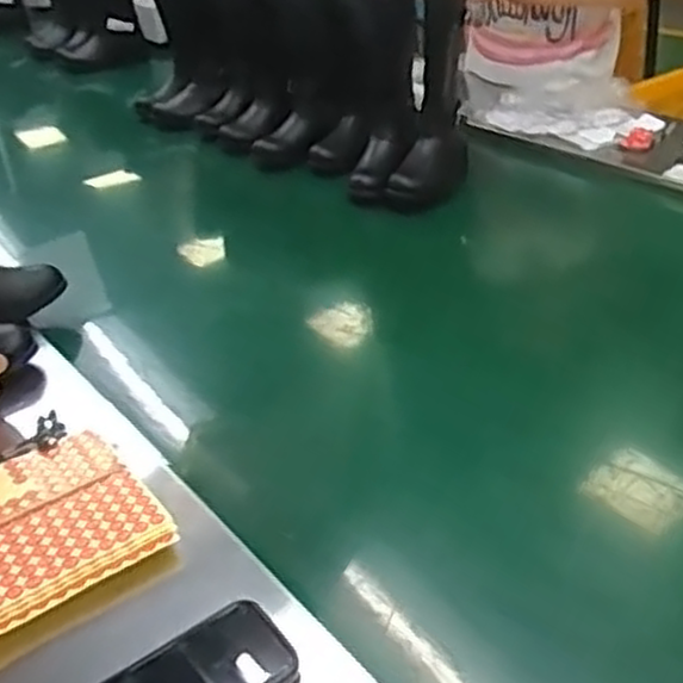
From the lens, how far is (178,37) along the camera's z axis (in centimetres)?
184.6

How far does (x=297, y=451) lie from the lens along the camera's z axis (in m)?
2.075

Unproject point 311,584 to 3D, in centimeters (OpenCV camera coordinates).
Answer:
(-6.8, 59.5, 221.4)

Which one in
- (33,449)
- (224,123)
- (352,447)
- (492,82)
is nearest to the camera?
(33,449)

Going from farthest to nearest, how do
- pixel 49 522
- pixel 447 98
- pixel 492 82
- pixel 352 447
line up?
pixel 352 447, pixel 492 82, pixel 447 98, pixel 49 522

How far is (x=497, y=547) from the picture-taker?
228.8 centimetres

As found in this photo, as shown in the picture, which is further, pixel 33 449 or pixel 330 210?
pixel 330 210

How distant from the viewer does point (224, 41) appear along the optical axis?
1696 millimetres

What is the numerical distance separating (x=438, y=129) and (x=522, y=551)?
4.176ft

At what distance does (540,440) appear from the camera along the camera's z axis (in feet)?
7.148

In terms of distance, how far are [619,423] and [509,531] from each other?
1.284 ft

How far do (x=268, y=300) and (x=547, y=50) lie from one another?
76.8cm

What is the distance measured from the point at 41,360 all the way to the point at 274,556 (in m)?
1.269

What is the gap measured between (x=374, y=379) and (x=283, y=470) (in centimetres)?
29.9

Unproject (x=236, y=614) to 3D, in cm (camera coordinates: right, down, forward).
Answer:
(-7.3, 19.3, 64.9)

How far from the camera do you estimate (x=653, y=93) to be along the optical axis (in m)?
1.936

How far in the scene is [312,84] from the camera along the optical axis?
1.520m

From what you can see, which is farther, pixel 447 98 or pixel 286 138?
pixel 286 138

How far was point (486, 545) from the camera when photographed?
7.593 ft

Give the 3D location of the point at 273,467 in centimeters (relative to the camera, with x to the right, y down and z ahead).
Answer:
(-15.4, 28.9, 206.5)

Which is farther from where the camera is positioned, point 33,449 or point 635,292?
point 635,292

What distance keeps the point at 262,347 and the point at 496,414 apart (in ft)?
2.051

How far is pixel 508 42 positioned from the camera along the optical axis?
5.484ft
